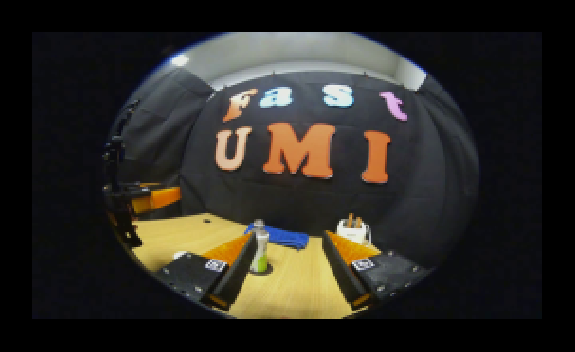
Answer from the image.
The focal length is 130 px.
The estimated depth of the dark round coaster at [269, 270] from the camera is 0.30 m.
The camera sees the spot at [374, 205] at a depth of 0.49 m.
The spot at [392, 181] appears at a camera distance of 0.46 m.
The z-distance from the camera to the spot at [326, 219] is 0.56 m.
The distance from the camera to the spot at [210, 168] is 0.74 m.
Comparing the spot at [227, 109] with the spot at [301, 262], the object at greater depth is the spot at [227, 109].
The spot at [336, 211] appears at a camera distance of 0.54 m.
